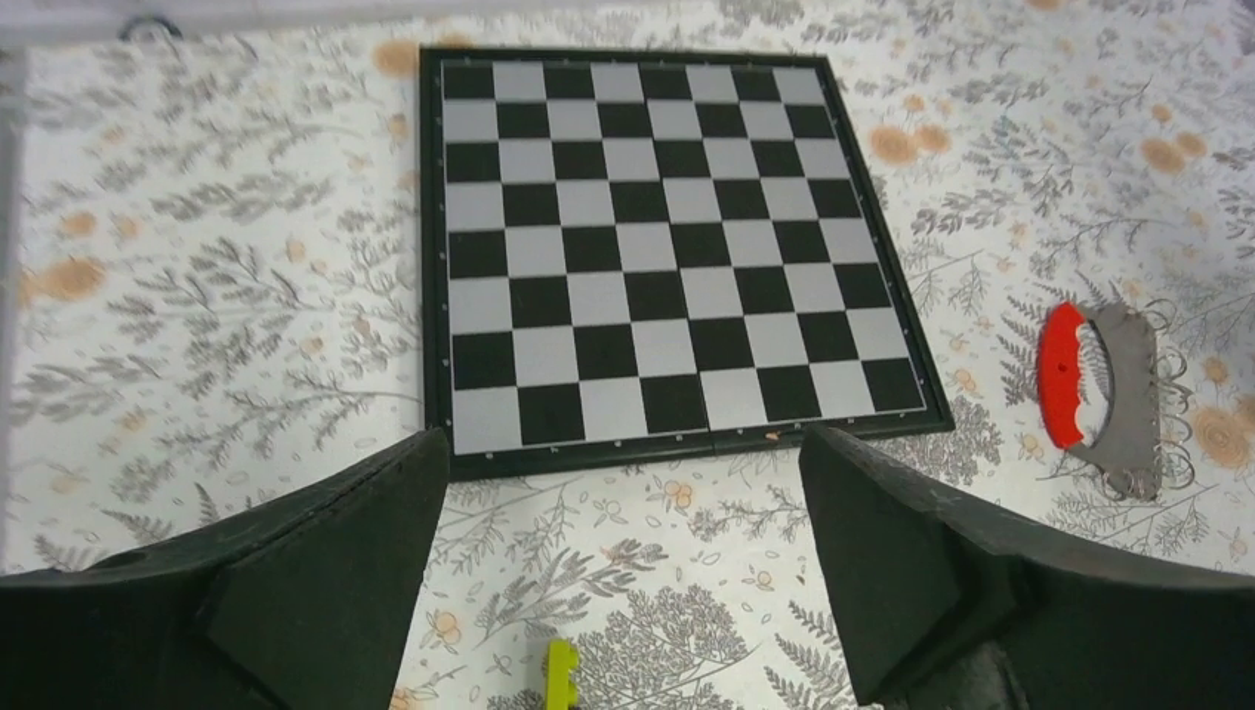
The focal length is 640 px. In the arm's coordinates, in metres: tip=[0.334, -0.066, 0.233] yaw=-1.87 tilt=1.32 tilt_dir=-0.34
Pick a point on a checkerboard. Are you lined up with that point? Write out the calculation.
Checkerboard: pixel (672, 314)
Where the gripper would land if lowered vertically: (567, 568)
Gap right in the image ≈ 0.057 m
Gap up in the image ≈ 0.150 m
Image right, in the arm's axes = (cos(yaw), sin(yaw)) = (cos(-1.87), sin(-1.87)) = (-0.295, -0.956)
Image up, in the arm's axes = (-sin(yaw), cos(yaw)) = (0.956, -0.295)
Move = gap right × image right + gap up × image up = 0.057 × (-0.295, -0.956) + 0.150 × (0.956, -0.295) = (0.127, -0.099) m
Target = tip + move = (0.334, -0.066) + (0.127, -0.099) = (0.461, -0.165) m
Distance to move = √(0.127² + (-0.099)²) = 0.161 m
Lined up (within 0.02 m)? 0.161 ≥ 0.02, so no
